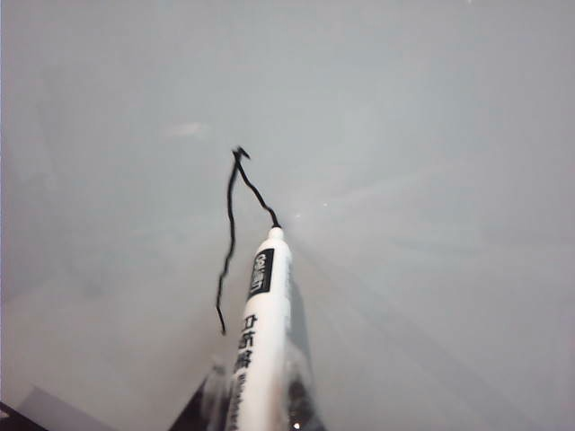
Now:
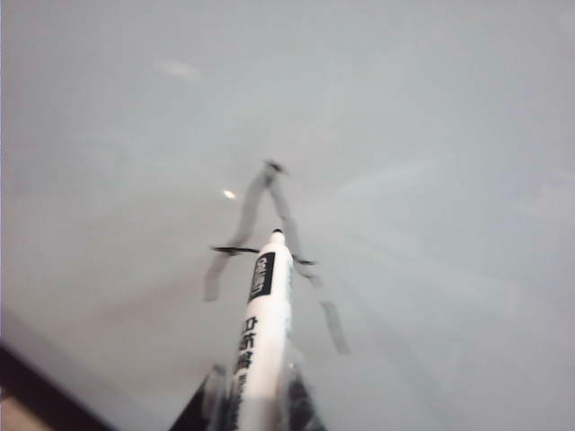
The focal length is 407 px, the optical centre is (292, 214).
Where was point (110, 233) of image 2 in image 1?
[114, 294]
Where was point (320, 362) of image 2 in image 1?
[359, 376]
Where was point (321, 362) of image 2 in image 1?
[360, 376]
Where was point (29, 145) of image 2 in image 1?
[23, 228]
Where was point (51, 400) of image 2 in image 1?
out of view
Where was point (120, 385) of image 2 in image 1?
out of view
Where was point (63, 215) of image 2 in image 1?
[70, 290]
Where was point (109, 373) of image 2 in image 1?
out of view
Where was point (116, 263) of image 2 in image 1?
[128, 325]
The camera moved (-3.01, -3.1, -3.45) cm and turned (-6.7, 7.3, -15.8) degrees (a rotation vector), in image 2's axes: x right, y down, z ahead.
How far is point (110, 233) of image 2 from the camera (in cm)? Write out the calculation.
Same point in image 1: (114, 294)
Lens distortion: small
With the camera's turn undone = (114, 294) rotated by (6.7, -7.3, 15.8) degrees = (41, 188)
Shift in x = 41 − 110 = -69 px
Pixels from centre = 41 − 292 = -251 px
Depth = (focal length × move right − pixels from centre × move ahead) ÷ shift = (407 × (-3.01) − (-251) × (-3.45)) ÷ (-69) = (-1225.07 − 865.95) ÷ (-69) = -2091.02 ÷ (-69) = 30.3 cm
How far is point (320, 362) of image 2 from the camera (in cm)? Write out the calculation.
Same point in image 1: (359, 376)
Lens distortion: small
With the camera's turn undone = (359, 376) rotated by (6.7, -7.3, 15.8) degrees = (268, 327)
Shift in x = 268 − 320 = -52 px
Pixels from centre = 268 − 292 = -24 px
Depth = (focal length × move right − pixels from centre × move ahead) ÷ shift = (407 × (-3.01) − (-24) × (-3.45)) ÷ (-52) = (-1225.07 − 82.8) ÷ (-52) = -1307.87 ÷ (-52) = 25.2 cm
